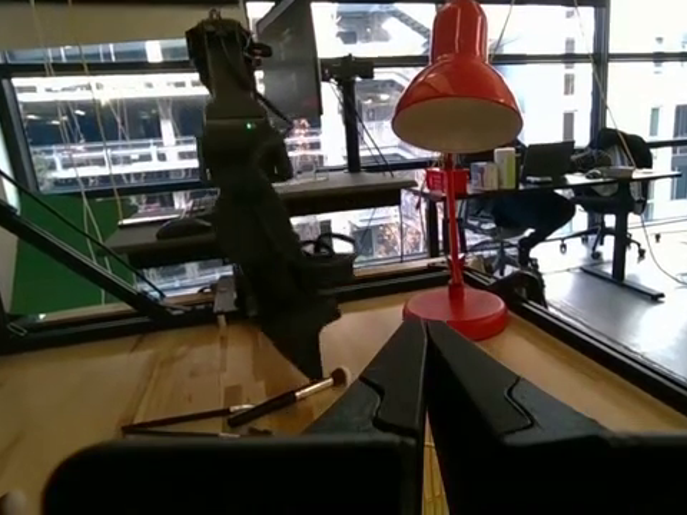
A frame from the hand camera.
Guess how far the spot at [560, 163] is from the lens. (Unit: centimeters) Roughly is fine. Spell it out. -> Two hundred eighty-three centimetres
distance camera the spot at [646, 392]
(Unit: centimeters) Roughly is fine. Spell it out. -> Forty-three centimetres
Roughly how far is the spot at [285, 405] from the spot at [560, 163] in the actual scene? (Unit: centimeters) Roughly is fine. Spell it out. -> Two hundred eighty-five centimetres
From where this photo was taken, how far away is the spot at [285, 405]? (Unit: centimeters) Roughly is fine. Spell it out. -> Forty-nine centimetres
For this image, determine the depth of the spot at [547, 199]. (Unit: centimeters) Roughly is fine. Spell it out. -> Two hundred ninety-five centimetres
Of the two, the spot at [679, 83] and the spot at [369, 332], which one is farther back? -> The spot at [679, 83]
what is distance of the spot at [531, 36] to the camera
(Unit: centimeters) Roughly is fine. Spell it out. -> Three hundred fifty-seven centimetres
